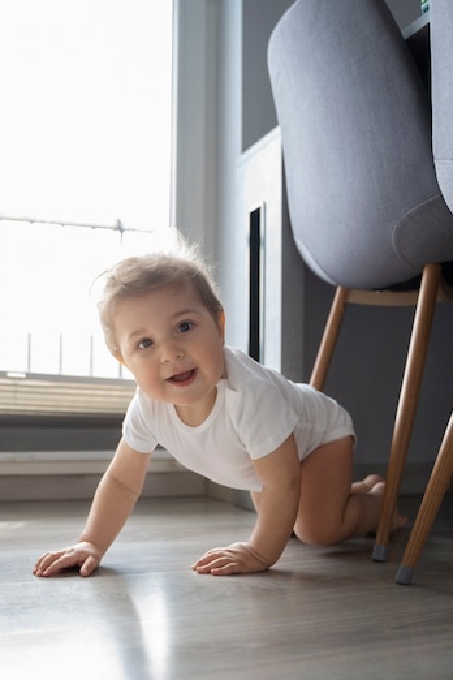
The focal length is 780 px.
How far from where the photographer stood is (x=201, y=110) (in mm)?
2163

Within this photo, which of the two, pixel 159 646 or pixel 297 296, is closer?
pixel 159 646

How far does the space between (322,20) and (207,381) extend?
0.60 meters

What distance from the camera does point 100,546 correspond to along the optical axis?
1.12 meters

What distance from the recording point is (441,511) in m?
1.64

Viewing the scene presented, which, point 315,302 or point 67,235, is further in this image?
point 67,235

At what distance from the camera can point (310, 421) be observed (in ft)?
4.12

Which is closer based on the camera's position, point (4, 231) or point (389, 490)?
point (389, 490)

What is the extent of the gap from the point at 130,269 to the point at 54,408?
94 centimetres

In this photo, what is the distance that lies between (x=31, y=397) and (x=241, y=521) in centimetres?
66

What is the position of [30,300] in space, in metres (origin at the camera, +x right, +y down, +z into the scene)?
(-0.71, -0.14, 2.82)

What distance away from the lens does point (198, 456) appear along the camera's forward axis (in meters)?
1.21

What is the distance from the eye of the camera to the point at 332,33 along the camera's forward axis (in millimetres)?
1217

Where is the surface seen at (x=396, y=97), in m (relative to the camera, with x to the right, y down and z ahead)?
(0.24, -0.34, 1.12)

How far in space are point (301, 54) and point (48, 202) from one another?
44.4 inches

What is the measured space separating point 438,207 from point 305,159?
0.34 metres

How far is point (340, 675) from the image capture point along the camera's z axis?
656 mm

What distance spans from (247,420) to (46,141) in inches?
54.3

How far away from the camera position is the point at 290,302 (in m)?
1.65

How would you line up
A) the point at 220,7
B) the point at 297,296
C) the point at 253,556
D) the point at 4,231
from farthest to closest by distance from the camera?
the point at 4,231, the point at 220,7, the point at 297,296, the point at 253,556

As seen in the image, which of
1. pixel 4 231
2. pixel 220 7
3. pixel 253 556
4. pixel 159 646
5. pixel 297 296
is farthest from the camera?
pixel 4 231

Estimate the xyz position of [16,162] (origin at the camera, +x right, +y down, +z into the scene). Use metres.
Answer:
(-0.59, -0.50, 2.20)

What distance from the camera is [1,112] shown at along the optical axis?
85.0 inches
